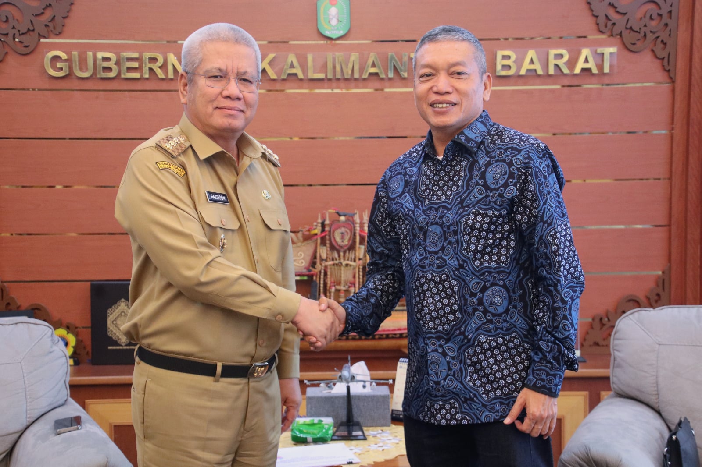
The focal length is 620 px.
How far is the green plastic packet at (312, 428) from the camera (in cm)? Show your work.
Opposite edges: (291, 429), (333, 429)
Physical size: about 15.3 cm
Size in pixels = 333 - 291 = 42 px
Distance from the camera = focal length * physical size / size in pixels = 620 * 15.3 / 42 = 225.9 cm
